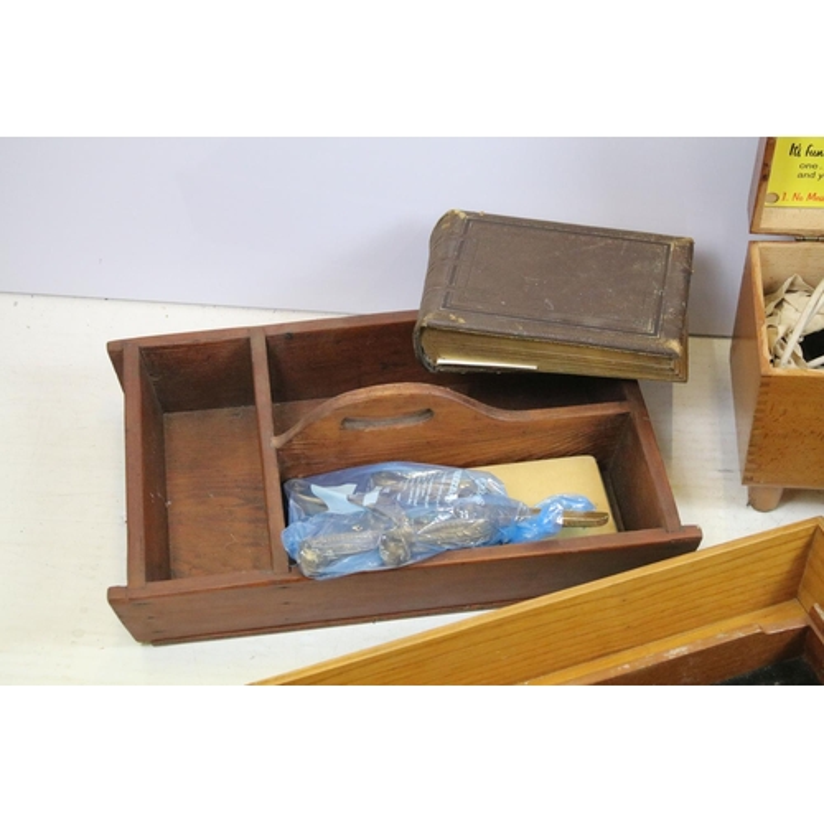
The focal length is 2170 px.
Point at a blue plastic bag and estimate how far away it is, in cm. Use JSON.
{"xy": [407, 515], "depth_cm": 141.3}
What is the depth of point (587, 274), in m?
1.463
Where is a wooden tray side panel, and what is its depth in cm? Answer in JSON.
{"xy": [381, 590], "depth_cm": 141.9}
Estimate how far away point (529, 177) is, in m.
1.506
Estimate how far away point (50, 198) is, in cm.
157.1
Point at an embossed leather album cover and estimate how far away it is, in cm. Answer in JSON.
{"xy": [552, 299], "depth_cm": 144.6}
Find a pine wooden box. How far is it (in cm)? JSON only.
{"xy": [346, 421], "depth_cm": 145.2}
